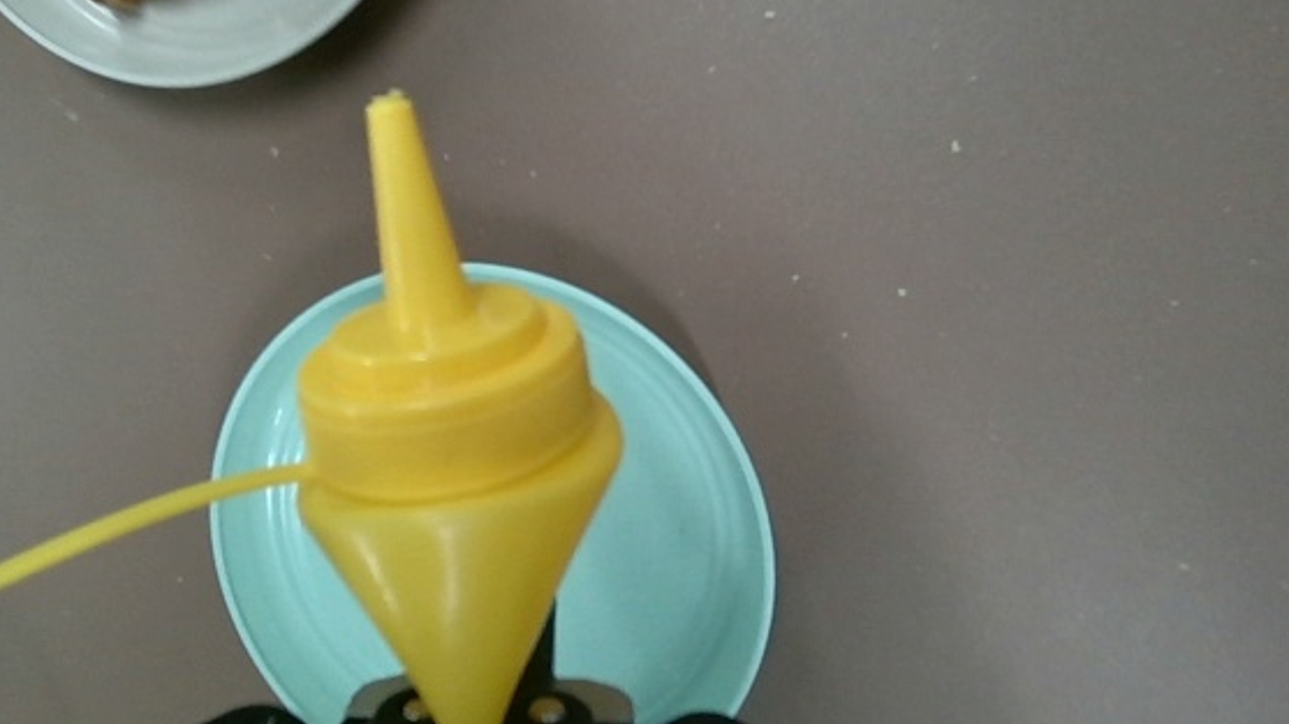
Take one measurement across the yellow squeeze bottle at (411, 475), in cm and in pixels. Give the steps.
Physical span ≈ 3.7 cm
Edge pixels: (308, 449), (586, 521)
Span in the image = √((586 - 308)² + (521 - 449)²) = 287 px
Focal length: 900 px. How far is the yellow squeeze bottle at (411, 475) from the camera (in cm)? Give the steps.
Depth = focal length · physical span / span in the image = 900 · 3.7 / 287 = 11.6 cm
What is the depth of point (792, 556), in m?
0.302
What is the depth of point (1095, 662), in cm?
28.5
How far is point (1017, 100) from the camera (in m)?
0.263
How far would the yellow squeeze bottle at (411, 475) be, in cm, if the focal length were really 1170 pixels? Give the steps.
Depth = focal length · physical span / span in the image = 1170 · 3.7 / 287 = 15.1 cm
